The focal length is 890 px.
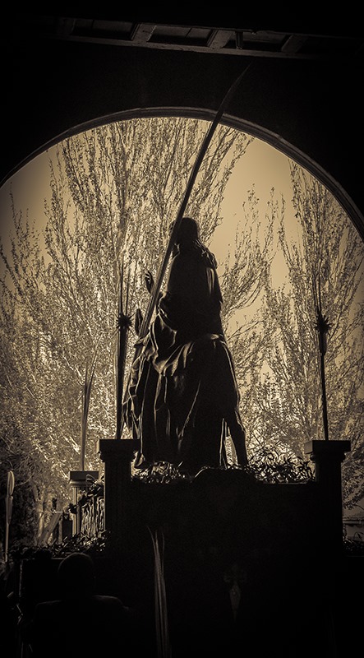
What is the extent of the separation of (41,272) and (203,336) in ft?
19.9

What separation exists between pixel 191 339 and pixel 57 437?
21.2 feet

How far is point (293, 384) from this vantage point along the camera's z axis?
13.0 m

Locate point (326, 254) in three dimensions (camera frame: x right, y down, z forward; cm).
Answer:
(199, -102, 1224)

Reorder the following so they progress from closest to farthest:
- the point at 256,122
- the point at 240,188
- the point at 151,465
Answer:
1. the point at 151,465
2. the point at 256,122
3. the point at 240,188

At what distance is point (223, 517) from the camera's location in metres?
6.44

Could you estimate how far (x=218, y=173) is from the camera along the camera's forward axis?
12422 mm

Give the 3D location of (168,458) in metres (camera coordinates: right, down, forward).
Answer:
(-0.11, 1.04, 7.16)

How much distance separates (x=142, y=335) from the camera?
7.91 m

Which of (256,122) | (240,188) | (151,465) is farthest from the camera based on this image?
(240,188)

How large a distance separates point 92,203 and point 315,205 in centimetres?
316

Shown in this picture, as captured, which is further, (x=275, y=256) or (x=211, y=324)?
(x=275, y=256)

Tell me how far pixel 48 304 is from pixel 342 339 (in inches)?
168

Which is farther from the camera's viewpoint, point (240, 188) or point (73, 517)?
point (240, 188)

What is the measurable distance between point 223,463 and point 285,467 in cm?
66

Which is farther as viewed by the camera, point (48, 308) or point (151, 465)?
point (48, 308)

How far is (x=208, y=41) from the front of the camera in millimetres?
6703

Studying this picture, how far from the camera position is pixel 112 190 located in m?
12.8

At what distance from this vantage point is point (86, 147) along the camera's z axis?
41.4 feet

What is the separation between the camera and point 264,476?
6.61 metres

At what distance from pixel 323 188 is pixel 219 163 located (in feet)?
4.80

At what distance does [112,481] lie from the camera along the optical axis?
20.8 ft

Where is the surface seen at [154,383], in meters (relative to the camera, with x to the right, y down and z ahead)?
(-0.23, 0.45, 7.39)
